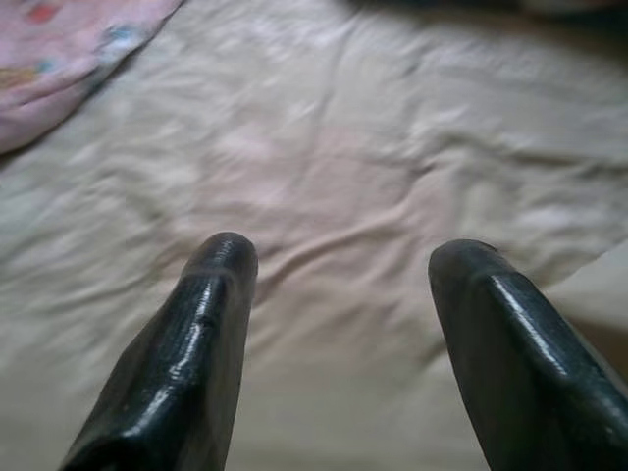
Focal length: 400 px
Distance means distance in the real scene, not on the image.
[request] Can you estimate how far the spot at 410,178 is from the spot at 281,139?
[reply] 187 millimetres
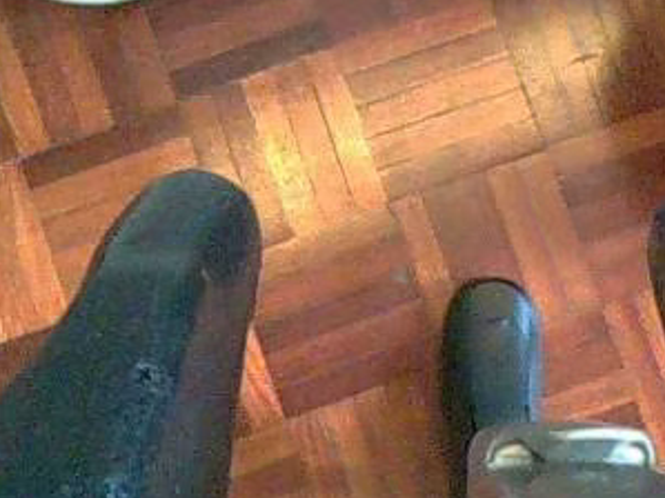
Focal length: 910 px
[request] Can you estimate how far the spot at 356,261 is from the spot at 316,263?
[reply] 30 millimetres
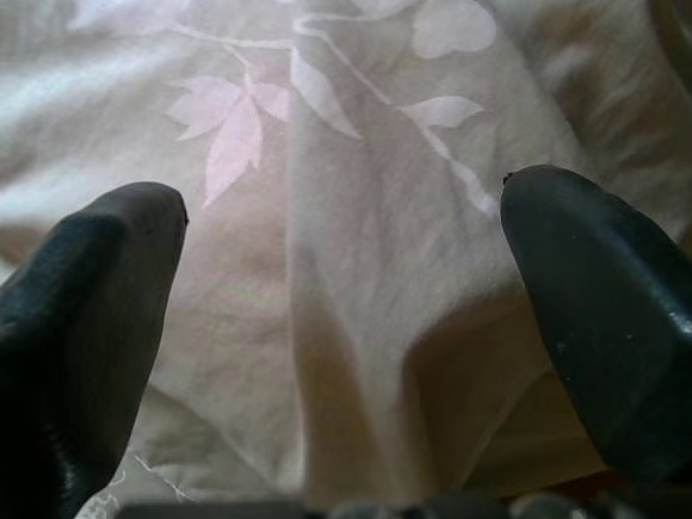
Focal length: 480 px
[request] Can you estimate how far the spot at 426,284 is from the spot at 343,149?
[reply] 37 millimetres
